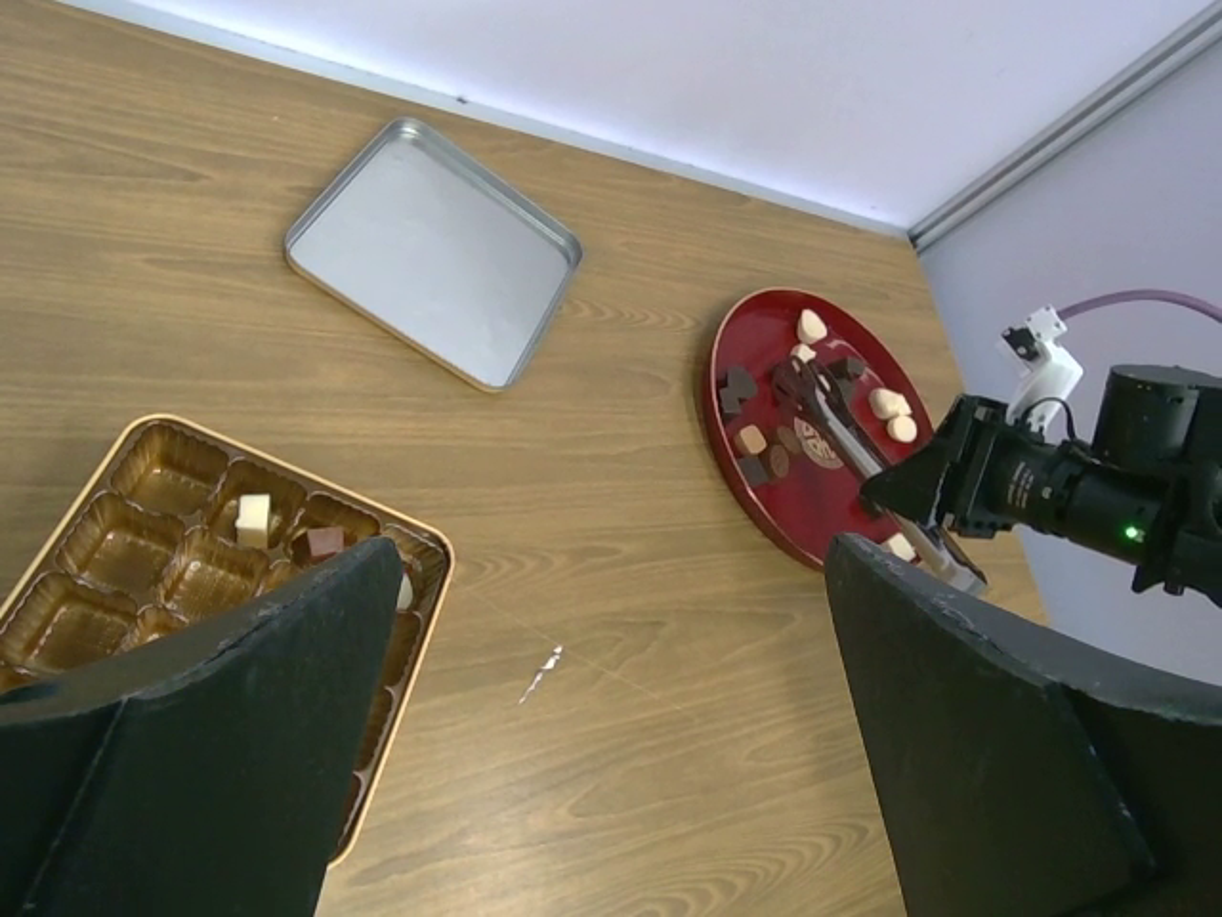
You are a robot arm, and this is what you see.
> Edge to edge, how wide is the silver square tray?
Somewhere near 18.9 centimetres.
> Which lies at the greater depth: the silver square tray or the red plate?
The farther one is the red plate.
